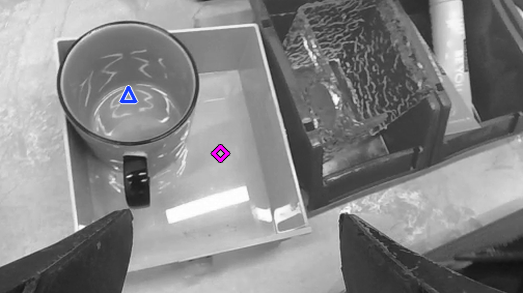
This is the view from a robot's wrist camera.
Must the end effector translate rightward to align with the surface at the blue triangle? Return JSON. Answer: {"value": false}
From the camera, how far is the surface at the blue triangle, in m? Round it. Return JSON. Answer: {"value_m": 0.33}
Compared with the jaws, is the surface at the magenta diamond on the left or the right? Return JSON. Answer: {"value": "left"}
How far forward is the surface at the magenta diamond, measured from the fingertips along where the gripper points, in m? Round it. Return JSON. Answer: {"value_m": 0.15}
